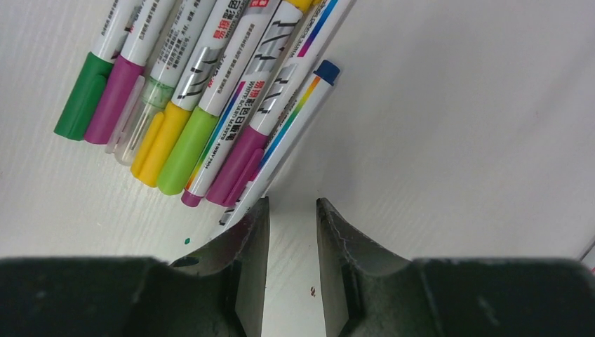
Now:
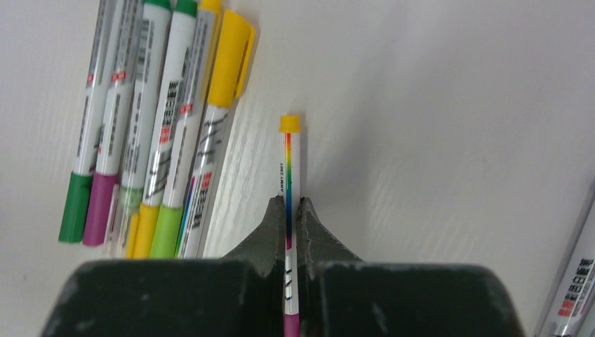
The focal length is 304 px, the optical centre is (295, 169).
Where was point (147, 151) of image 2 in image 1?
[193, 44]
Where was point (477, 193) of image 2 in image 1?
[521, 149]
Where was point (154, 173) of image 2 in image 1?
[196, 71]
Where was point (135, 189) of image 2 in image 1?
[165, 86]
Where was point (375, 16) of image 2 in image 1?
out of view
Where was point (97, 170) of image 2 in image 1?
[122, 55]
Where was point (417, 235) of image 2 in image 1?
[455, 182]
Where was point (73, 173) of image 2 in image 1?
[91, 54]
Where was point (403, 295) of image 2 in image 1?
on the gripper
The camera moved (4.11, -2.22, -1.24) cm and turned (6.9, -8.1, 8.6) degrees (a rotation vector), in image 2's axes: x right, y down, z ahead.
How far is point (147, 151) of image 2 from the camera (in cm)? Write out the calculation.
Match in image 1: (193, 44)
Lens distortion: small
Corrected for the turn = (193, 44) rotated by (-6.9, 8.1, -8.6) degrees = (228, 101)
Shift in x = 228 - 147 = 81 px
Pixels from centre = 228 - 295 = -67 px
Depth = (focal length · move right - pixels from centre · move ahead) / shift = (304 · 4.11 - (-67) · (-1.24)) / 81 = (1249.44 - 83.08) / 81 = 1166.36 / 81 = 14.4 cm
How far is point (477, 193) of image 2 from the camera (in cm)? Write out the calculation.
Match in image 1: (521, 149)
Lens distortion: small
Corrected for the turn = (521, 149) rotated by (-6.9, 8.1, -8.6) degrees = (590, 144)
Shift in x = 590 - 477 = 113 px
Pixels from centre = 590 - 295 = 295 px
Depth = (focal length · move right - pixels from centre · move ahead) / shift = (304 · 4.11 - 295 · (-1.24)) / 113 = (1249.44 - (-365.8)) / 113 = 1615.24 / 113 = 14.3 cm
